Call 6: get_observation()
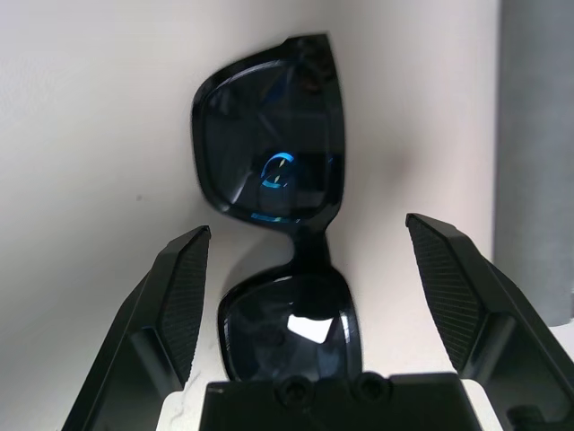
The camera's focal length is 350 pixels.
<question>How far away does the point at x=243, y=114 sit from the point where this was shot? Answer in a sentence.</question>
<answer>From the lens, the point at x=243, y=114 is about 12.6 centimetres away.</answer>
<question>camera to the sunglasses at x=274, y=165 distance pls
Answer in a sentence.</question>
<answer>The distance from the camera to the sunglasses at x=274, y=165 is 12.7 centimetres.</answer>
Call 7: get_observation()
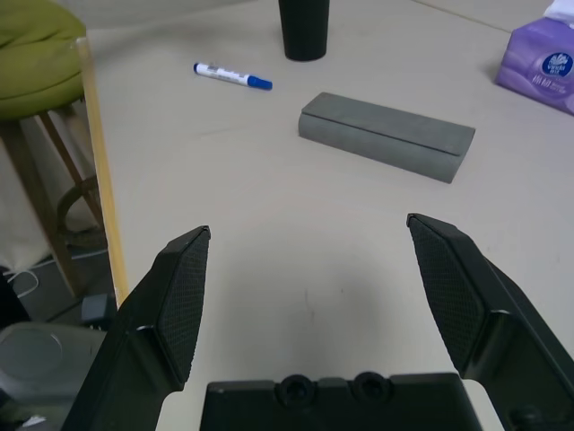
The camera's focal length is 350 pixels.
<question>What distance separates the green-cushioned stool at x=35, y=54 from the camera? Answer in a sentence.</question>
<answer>Seen from the camera, the green-cushioned stool at x=35, y=54 lies at a depth of 75.5 centimetres.</answer>
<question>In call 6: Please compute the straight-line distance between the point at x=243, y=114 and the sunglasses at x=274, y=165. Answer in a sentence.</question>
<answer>The distance separating the point at x=243, y=114 and the sunglasses at x=274, y=165 is roughly 2.1 centimetres.</answer>
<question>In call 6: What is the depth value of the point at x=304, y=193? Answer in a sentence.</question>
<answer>Looking through the camera, the point at x=304, y=193 is about 12.8 centimetres away.</answer>
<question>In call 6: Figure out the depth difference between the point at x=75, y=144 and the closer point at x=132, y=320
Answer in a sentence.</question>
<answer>The point at x=75, y=144 sits deeper in the scene than the point at x=132, y=320, by 3.9 centimetres.</answer>
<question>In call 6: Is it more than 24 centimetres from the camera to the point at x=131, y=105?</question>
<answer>no</answer>
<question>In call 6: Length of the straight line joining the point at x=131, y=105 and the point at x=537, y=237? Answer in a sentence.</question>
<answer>The point at x=131, y=105 and the point at x=537, y=237 are 18.3 centimetres apart.</answer>
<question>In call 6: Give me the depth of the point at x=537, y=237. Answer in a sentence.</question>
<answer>In camera coordinates, the point at x=537, y=237 has a depth of 16.1 centimetres.</answer>
